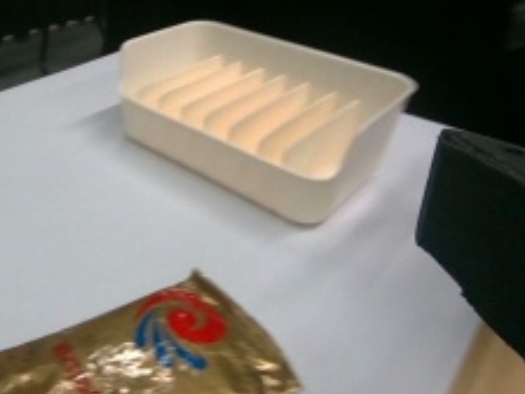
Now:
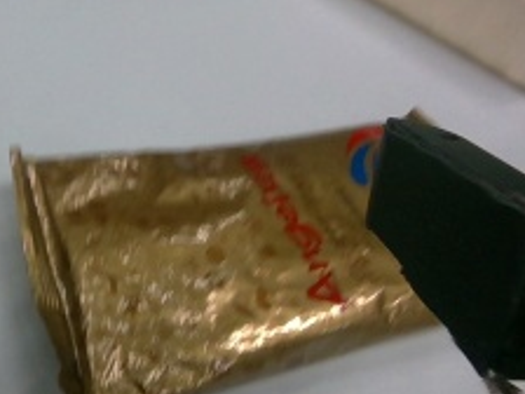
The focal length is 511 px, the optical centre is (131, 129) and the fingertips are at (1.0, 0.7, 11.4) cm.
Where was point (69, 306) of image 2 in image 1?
out of view
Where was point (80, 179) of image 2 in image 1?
out of view
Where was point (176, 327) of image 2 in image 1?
out of view
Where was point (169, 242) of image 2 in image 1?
out of view
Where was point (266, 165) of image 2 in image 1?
[72, 348]
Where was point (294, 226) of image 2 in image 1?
out of view
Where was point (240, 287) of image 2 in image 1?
out of view
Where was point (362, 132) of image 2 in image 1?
[149, 301]
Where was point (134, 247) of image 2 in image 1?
out of view
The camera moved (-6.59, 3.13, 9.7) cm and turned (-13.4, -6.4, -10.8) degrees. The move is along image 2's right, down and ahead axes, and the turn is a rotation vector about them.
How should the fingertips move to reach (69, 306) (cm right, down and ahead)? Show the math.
In image 1: out of view, so can't triangulate
Estimated depth ~ 14.7 cm
Right of the camera = (x - centre x) * depth / focal length = (69 - 131) * 14.7 / 511 = -1.8 cm
Down from the camera = (y - centre y) * depth / focal length = (306 - 129) * 14.7 / 511 = 5.1 cm
Offset = (right, down, depth) - fingertips = (-1.8, 5.1, 14.7) - (1.0, 0.7, 11.4) = (-2.8, 4.4, 3.3) cm
Would closing now pinch that exact spot? no
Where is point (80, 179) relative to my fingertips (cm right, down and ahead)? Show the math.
In image 1: out of view, so can't triangulate
Estimated depth ~ 18.0 cm
Right of the camera = (x - centre x) * depth / focal length = (80 - 131) * 18.0 / 511 = -1.8 cm
Down from the camera = (y - centre y) * depth / focal length = (179 - 129) * 18.0 / 511 = 1.8 cm
Offset = (right, down, depth) - fingertips = (-1.8, 1.8, 18.0) - (1.0, 0.7, 11.4) = (-2.8, 1.1, 6.6) cm
Would closing now pinch that exact spot? no
